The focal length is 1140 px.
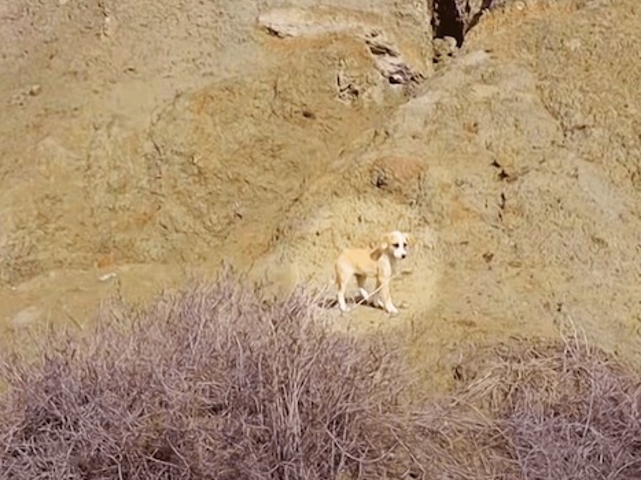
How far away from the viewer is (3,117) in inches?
445

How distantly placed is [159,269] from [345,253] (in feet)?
6.54

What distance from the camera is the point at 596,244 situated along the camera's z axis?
28.1 feet

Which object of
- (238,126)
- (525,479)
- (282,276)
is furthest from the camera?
(238,126)

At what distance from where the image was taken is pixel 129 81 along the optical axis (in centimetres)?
1130

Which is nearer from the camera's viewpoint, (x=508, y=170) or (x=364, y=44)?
(x=508, y=170)

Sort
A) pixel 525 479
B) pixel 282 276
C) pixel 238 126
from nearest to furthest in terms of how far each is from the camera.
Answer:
pixel 525 479, pixel 282 276, pixel 238 126

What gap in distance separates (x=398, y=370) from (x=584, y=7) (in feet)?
16.5

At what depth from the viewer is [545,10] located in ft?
35.0

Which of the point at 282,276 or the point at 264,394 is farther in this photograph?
the point at 282,276

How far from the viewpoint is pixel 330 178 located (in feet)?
31.8

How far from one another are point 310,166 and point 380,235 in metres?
1.78

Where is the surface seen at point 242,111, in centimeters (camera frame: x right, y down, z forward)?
(-74, -122, 1090)

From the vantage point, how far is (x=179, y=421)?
6.28 meters

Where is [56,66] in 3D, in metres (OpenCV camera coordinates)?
(-2.69, -1.77, 11.72)

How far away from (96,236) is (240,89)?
2.13 m

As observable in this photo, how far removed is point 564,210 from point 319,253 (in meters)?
1.94

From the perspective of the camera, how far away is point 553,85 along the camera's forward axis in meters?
9.84

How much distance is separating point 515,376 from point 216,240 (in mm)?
3643

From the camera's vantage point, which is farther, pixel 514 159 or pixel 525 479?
pixel 514 159

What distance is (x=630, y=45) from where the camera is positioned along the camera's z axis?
32.7ft

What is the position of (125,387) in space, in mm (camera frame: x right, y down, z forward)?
(-1101, 834, 6480)

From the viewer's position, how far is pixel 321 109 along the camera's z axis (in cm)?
1110
